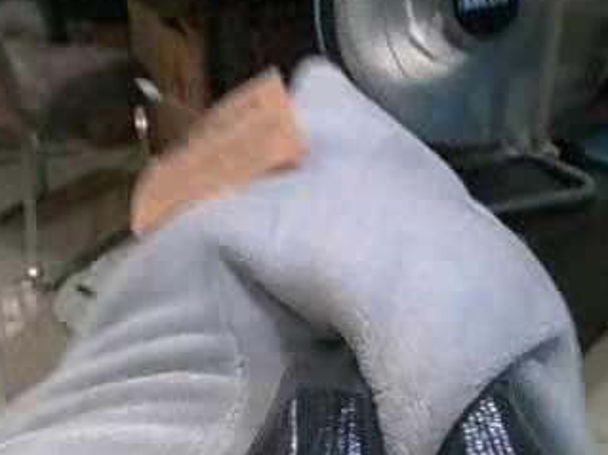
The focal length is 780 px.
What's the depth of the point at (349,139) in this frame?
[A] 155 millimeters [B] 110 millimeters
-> A
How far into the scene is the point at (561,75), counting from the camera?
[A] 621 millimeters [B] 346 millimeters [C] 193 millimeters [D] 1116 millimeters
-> D
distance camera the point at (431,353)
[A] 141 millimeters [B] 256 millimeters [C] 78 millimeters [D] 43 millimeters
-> C
